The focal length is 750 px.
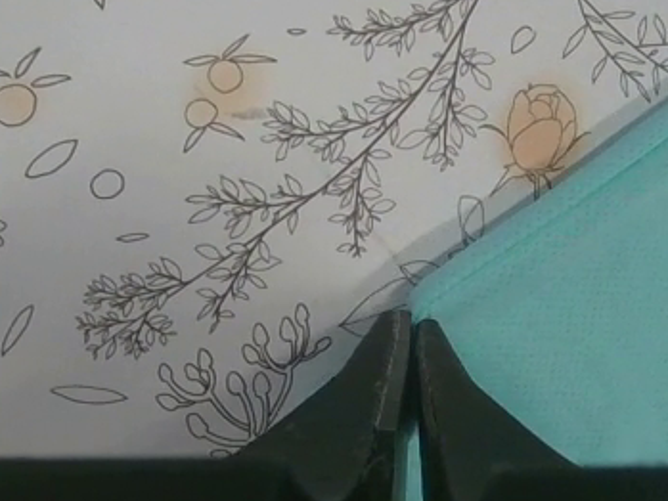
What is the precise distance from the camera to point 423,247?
15.9cm

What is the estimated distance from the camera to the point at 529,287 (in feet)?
0.521

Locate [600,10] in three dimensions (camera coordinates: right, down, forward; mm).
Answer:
(59, -53, 159)

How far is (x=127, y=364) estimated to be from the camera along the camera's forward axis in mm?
155

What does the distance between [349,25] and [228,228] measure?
0.159 ft

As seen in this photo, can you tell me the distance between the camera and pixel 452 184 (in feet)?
0.521

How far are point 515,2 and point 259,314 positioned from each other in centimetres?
8.6

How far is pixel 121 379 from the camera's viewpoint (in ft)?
0.509

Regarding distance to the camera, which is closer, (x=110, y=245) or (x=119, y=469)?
(x=119, y=469)

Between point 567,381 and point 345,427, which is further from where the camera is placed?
point 567,381

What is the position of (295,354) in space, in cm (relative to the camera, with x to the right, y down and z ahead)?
(-0.8, 2.2, 15.8)

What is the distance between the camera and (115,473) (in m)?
0.035

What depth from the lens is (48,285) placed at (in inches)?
6.01

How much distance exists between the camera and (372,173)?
0.157 m

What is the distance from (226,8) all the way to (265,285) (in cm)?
5.6

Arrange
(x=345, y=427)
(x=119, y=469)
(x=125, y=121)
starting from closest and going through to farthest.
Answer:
(x=119, y=469) → (x=345, y=427) → (x=125, y=121)

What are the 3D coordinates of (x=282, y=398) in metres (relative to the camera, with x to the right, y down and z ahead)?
(-0.010, 0.031, 0.158)

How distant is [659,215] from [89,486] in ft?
0.495

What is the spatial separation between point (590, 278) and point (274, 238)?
0.068m

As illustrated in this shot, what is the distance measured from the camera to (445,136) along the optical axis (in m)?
0.158

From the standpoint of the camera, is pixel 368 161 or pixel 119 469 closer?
pixel 119 469

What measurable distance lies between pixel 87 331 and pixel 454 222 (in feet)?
0.254

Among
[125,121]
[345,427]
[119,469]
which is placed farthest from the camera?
[125,121]
